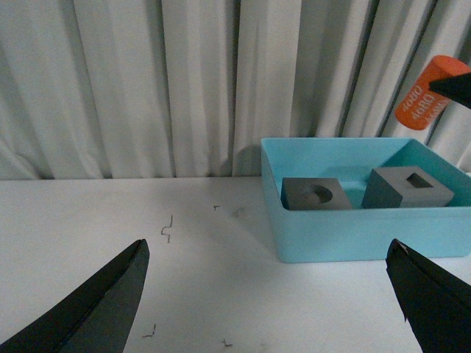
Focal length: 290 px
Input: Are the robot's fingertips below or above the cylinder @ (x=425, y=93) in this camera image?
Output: below
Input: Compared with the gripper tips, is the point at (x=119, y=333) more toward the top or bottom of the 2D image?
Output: bottom
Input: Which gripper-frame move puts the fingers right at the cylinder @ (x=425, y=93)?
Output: right 17.9 cm / up 0.1 cm / forward 21.4 cm
